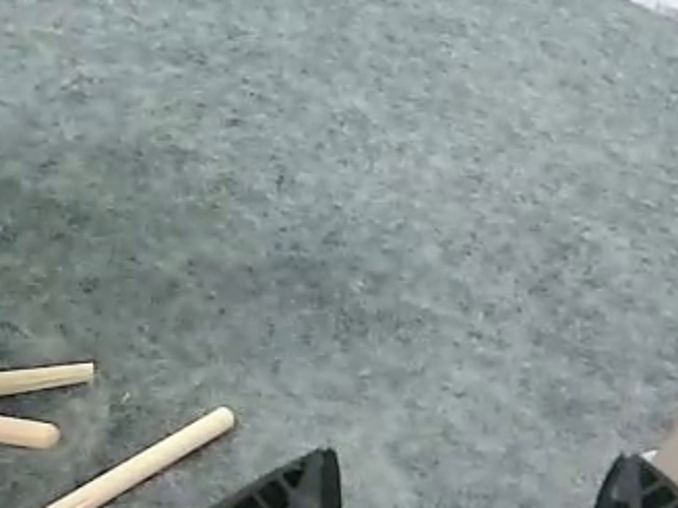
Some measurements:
### Identify the one closer to the camera: point <414, 428> or point <563, 149>. Format: JSON
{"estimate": "point <414, 428>"}

### Identify the one closer to the camera: point <567, 345> or point <371, 58>. Format: JSON
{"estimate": "point <567, 345>"}

### Identify the one closer to the camera: point <389, 104> or point <38, 228>. Format: JSON
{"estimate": "point <38, 228>"}

### Could you estimate how far point <294, 372> is from the camera, in meters? Format: JSON
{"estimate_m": 0.214}

### what's the real distance point <567, 345> to point <294, 372>
Give it in meters. Format: JSON
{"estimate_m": 0.070}

### how far is point <414, 428> from point <389, 104> in real life
Give it in meters. Format: JSON
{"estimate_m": 0.106}

